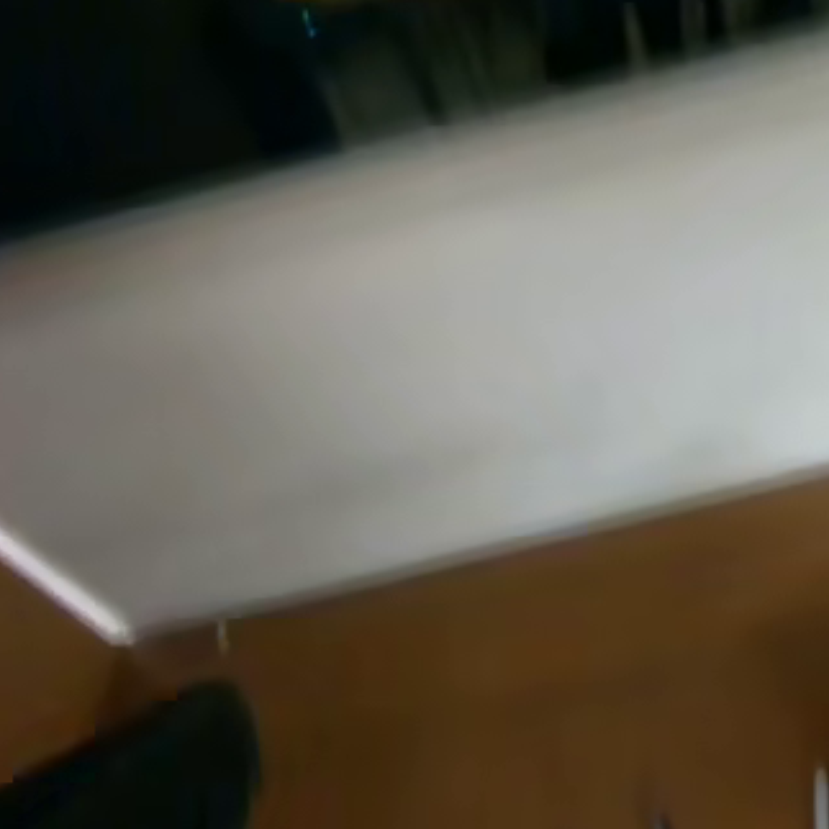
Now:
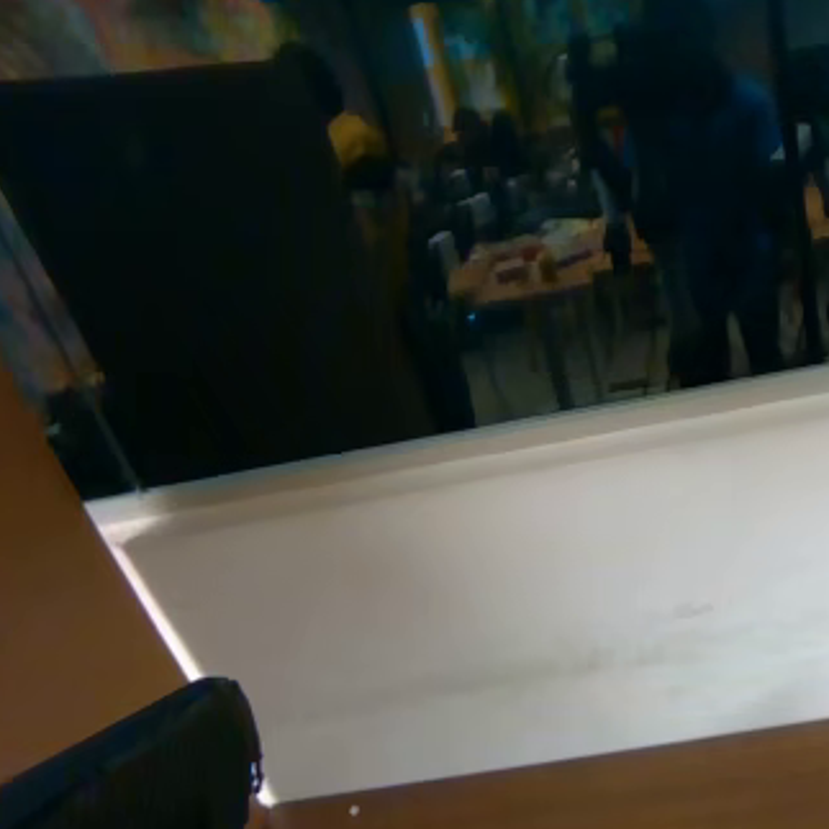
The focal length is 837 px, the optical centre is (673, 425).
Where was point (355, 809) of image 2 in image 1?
[223, 630]
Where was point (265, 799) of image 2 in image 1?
[115, 625]
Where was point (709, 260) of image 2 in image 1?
out of view
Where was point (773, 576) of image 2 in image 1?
[674, 336]
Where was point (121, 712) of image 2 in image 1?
out of view
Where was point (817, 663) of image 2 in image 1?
[731, 429]
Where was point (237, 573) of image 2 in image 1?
out of view
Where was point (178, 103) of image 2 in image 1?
out of view
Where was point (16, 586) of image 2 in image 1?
out of view
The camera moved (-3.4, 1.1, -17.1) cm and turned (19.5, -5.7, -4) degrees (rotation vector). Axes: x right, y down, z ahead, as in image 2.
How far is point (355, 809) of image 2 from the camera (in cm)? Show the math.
In image 1: (223, 630)
Lens distortion: small
Corrected for the turn = (223, 630) rotated by (-19.5, 5.7, 4) degrees = (244, 918)
Shift in x = 244 - 355 = -111 px
Pixels from centre = 244 - 673 = -429 px
Depth = (focal length · move right - pixels from centre · move ahead) / shift = (837 · (-3.4) - (-429) · (-17.1)) / (-111) = (-2845.8 - 7335.9) / (-111) = -10181.7 / (-111) = 91.7 cm
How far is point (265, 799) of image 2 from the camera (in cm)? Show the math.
In image 1: (115, 625)
Lens distortion: small
Corrected for the turn = (115, 625) rotated by (-19.5, 5.7, 4) degrees = (137, 898)
Shift in x = 137 - 265 = -128 px
Pixels from centre = 137 - 673 = -536 px
Depth = (focal length · move right - pixels from centre · move ahead) / shift = (837 · (-3.4) - (-536) · (-17.1)) / (-128) = (-2845.8 - 9165.6) / (-128) = -12011.4 / (-128) = 93.8 cm
